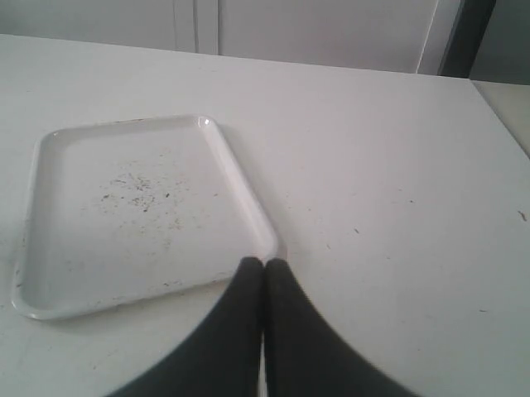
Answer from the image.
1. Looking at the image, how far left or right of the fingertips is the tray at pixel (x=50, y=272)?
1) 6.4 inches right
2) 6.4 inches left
2) 6.4 inches left
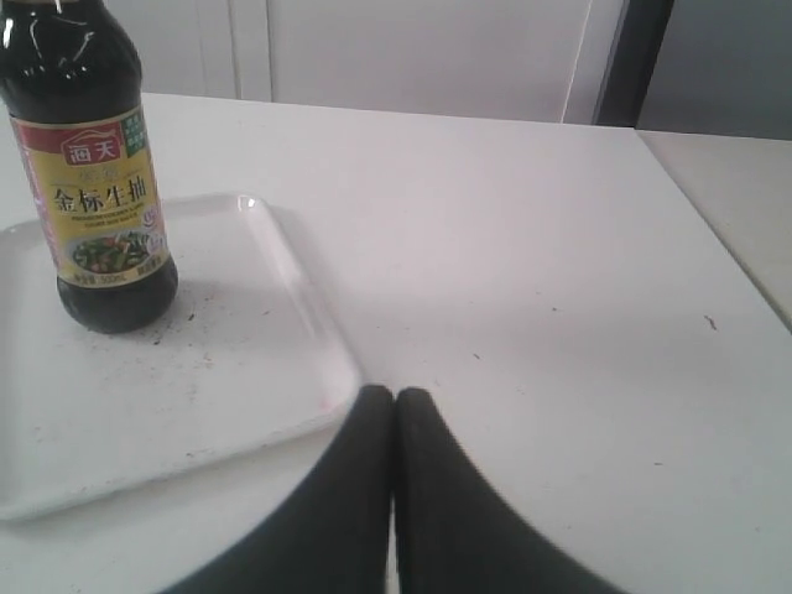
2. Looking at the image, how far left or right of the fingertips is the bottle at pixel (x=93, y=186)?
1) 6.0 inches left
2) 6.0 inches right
1) 6.0 inches left
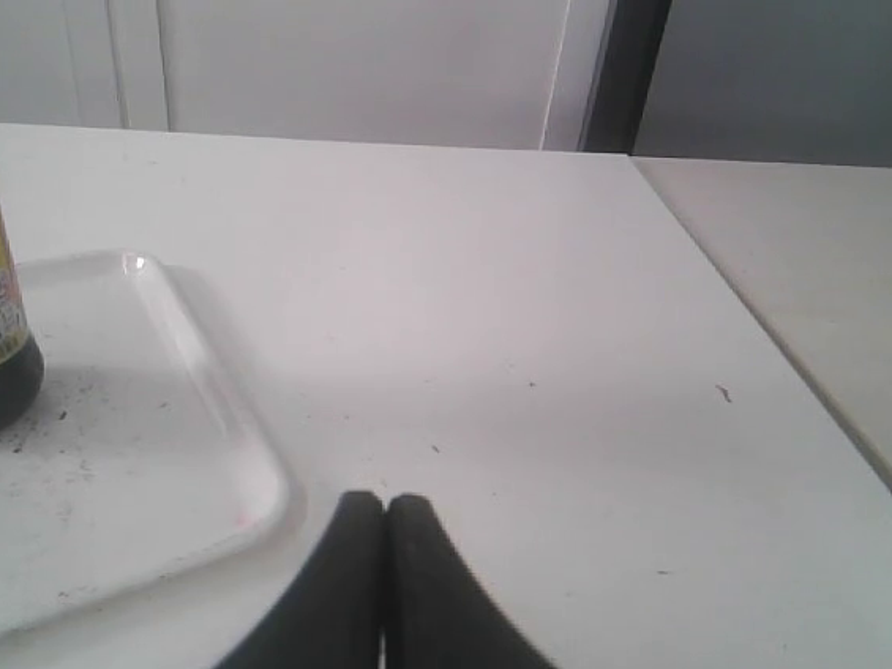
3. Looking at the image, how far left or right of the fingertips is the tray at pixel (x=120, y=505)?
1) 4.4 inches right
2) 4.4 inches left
2) 4.4 inches left
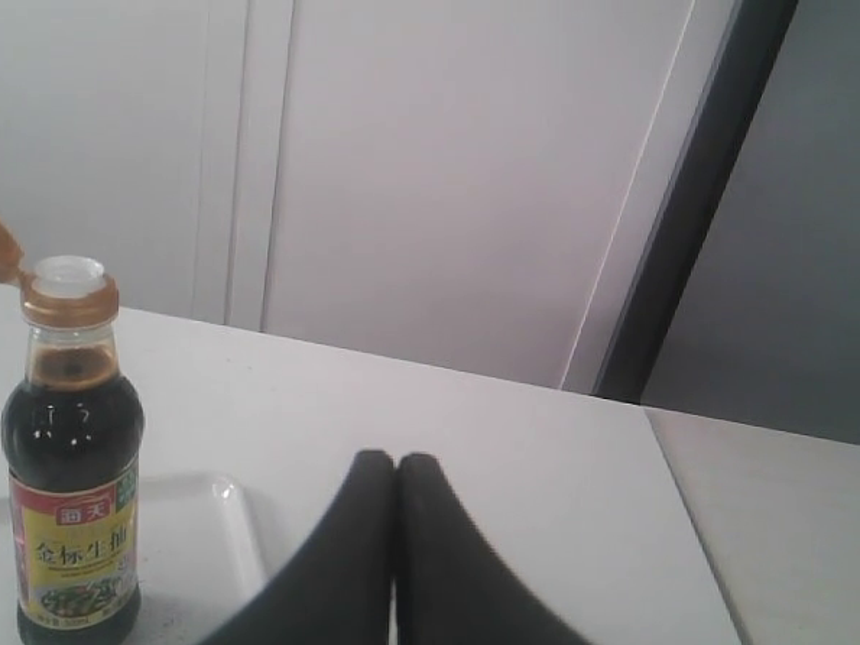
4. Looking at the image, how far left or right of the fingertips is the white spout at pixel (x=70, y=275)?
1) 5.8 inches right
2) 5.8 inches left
2) 5.8 inches left
